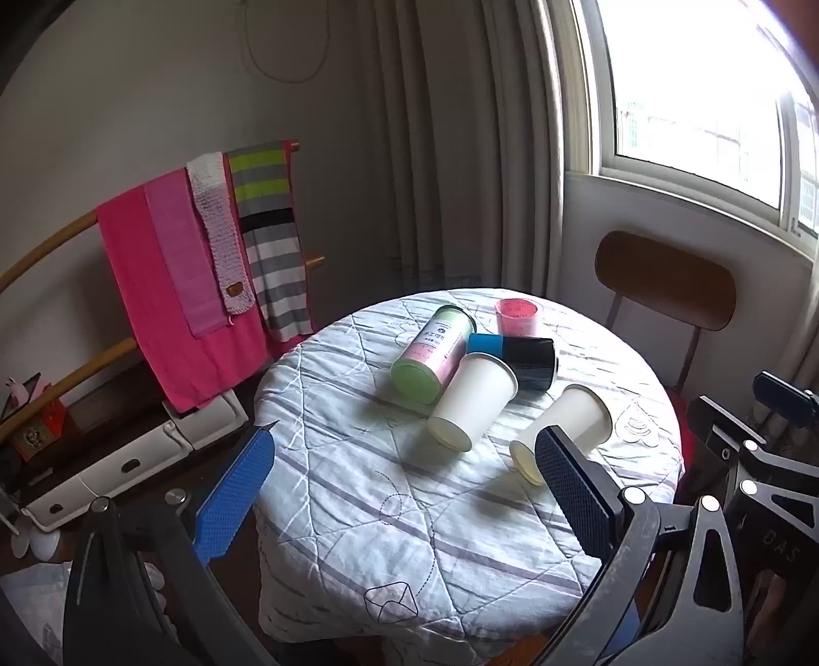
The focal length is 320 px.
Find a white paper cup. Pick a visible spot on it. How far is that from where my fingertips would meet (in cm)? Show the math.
Where the fingertips would meet: pixel (401, 420), depth ~ 13.1 cm
White paper cup: pixel (481, 387), depth ~ 30.5 cm
Ahead = object depth - fingertip depth = 30.5 - 13.1 = 17.4 cm
Right of the fingertips ~ 7.9 cm
Down from the fingertips ~ 1.4 cm
Straight-line distance = sqrt(ahead**2 + right**2 + down**2) = sqrt(17.4**2 + 7.9**2 + 1.4**2) = 19.2 cm
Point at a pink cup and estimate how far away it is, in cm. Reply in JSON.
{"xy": [518, 315], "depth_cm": 42.1}
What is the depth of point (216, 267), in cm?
89.1
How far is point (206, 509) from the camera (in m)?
0.062
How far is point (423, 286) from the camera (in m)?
1.394
